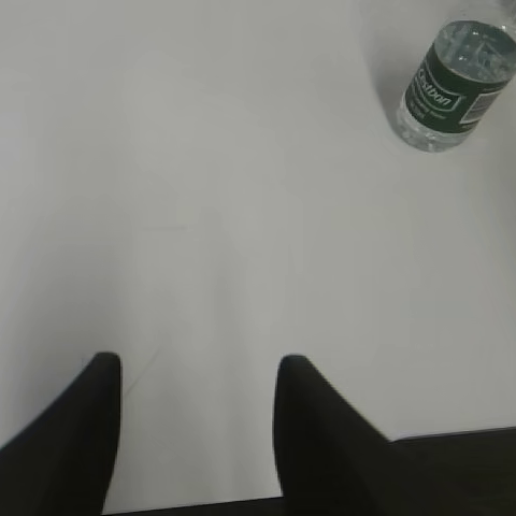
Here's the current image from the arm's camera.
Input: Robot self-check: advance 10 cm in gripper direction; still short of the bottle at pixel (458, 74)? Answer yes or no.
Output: Yes
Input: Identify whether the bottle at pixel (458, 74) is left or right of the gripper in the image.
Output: Right
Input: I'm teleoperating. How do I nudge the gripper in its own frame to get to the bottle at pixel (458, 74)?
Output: 18.1 cm right, 4.7 cm up and 29.1 cm forward
